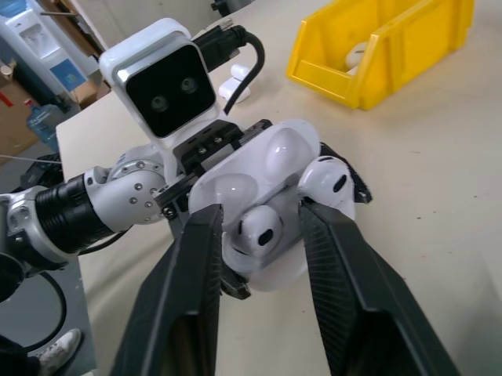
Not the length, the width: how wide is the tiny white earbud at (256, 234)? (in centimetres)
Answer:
1.6 cm
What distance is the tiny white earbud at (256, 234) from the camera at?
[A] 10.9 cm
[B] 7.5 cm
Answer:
[A] 10.9 cm
